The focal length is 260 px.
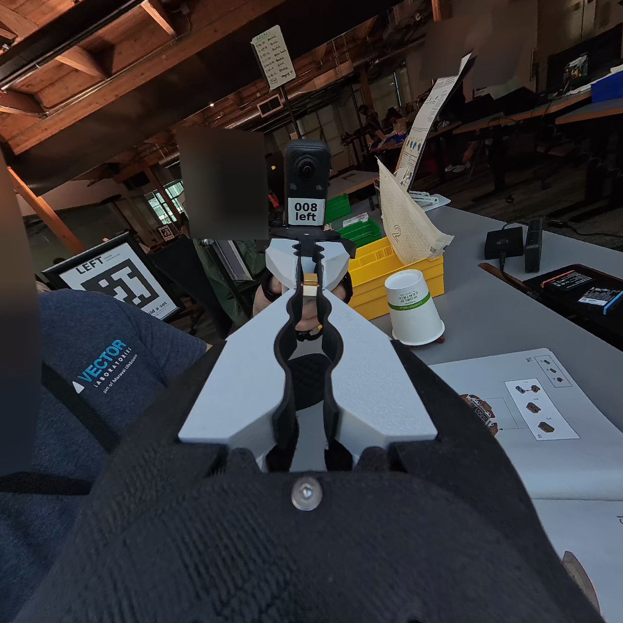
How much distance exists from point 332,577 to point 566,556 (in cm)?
31.2

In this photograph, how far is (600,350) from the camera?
33.9 centimetres

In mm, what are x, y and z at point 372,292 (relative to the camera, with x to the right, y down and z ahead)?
(130, -40, 552)

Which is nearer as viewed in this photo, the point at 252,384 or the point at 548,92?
the point at 252,384

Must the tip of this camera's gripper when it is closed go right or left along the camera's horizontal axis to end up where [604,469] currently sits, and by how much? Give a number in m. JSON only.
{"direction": "right", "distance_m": 0.267}

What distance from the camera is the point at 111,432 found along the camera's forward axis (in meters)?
0.30

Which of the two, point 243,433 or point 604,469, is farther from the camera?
point 604,469

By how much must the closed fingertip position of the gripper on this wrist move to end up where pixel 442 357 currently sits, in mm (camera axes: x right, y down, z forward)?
(217, 89, 277)

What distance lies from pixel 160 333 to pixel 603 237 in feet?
7.90

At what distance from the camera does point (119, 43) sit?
381.1 centimetres

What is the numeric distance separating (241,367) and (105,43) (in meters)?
6.03

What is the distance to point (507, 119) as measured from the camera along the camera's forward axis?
191.5cm

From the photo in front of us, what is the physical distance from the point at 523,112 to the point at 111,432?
9.147ft

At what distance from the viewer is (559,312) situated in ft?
1.41

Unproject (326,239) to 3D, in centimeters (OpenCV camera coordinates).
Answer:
(1.5, -7.0, 25.4)

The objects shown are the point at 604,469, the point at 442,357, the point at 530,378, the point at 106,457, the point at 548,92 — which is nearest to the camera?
the point at 604,469

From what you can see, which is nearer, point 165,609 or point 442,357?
point 165,609

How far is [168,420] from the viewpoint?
6.8cm

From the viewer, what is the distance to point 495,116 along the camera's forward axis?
7.310 feet

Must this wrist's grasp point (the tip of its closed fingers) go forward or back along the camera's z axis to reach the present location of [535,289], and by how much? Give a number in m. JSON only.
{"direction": "forward", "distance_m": 0.319}

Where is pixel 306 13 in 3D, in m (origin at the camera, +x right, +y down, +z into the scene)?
(-0.072, -4.265, 3.740)

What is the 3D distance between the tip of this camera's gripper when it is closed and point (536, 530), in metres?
0.12

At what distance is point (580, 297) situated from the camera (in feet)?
1.33

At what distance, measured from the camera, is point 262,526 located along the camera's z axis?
4.6cm

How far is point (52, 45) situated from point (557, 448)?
4857 mm

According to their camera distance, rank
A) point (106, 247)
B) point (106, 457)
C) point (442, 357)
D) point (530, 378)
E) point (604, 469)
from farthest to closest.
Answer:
1. point (106, 247)
2. point (442, 357)
3. point (530, 378)
4. point (106, 457)
5. point (604, 469)

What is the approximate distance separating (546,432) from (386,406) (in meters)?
0.33
